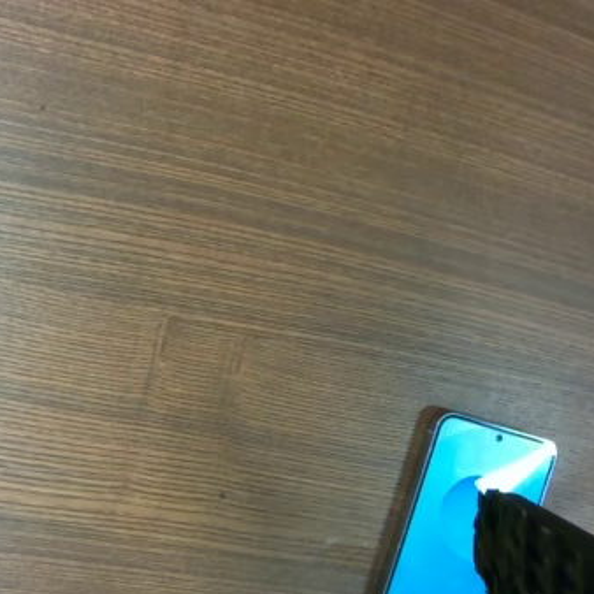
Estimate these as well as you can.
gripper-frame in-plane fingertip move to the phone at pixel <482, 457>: 13.4 cm right and 11.7 cm down
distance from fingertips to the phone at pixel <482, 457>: 23.6 cm
